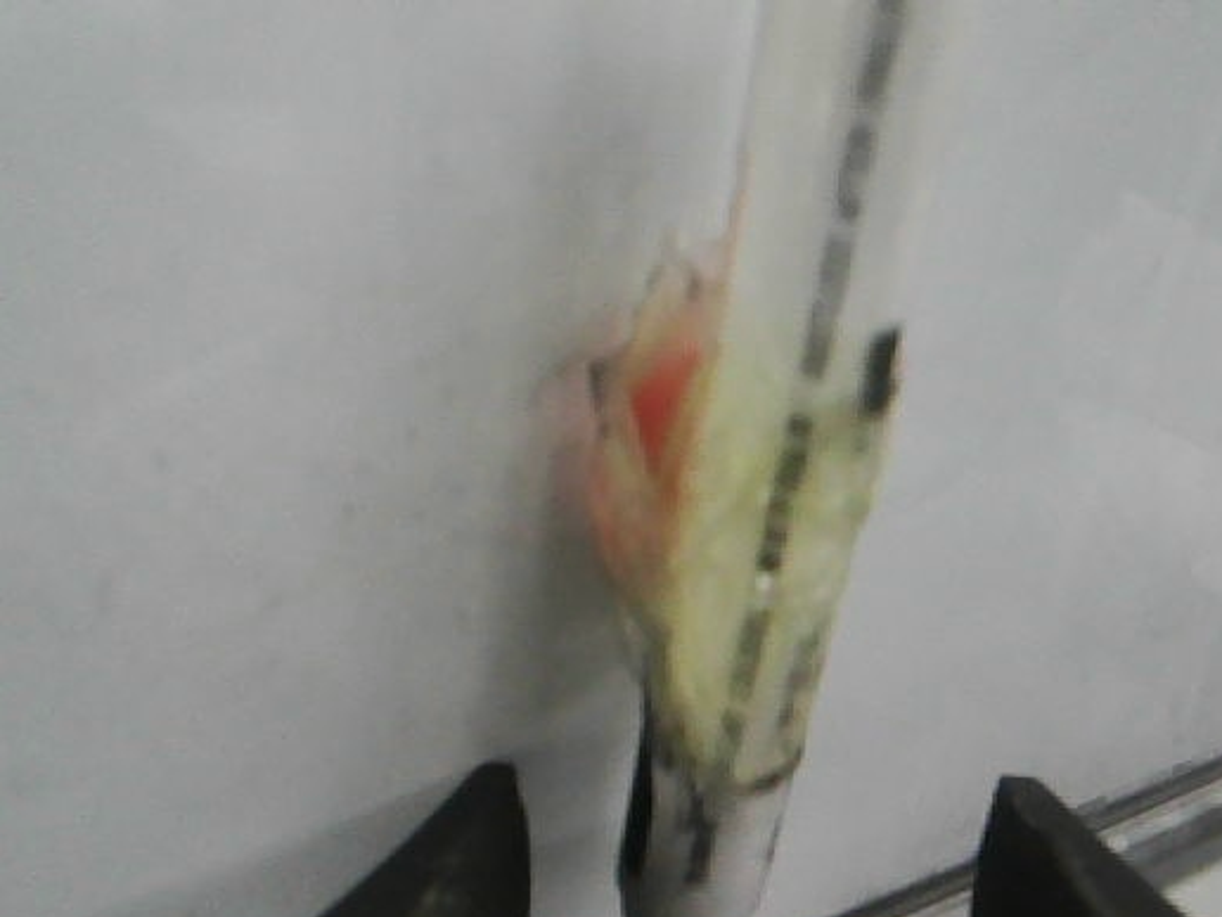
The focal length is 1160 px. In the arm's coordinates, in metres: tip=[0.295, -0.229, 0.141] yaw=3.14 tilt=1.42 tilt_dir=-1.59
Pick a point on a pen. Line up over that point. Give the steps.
Pen: pixel (792, 475)
Going straight down, the gripper lands at: (752, 853)
Error right in the picture ≈ -0.004 m
Error up in the picture ≈ -0.007 m (measured in the arm's xy plane; from this camera angle, the point appears above the landing spot)
Picture right, in the arm's axes = (cos(yaw), sin(yaw)) = (cos(3.14), sin(3.14)) = (-1.000, 0.002)
Picture up, in the arm's axes = (-sin(yaw), cos(yaw)) = (-0.002, -1.000)
Move = error right × picture right + error up × picture up = -0.004 × (-1.000, 0.002) + (-0.007) × (-0.002, -1.000) = (0.004, 0.007) m
Target = tip + move = (0.295, -0.229) + (0.004, 0.007) = (0.299, -0.222) m
Distance to move = √(0.004² + 0.007²) = 0.008 m
Lined up before the move (within 0.02 m)? 0.008 < 0.02, so yes
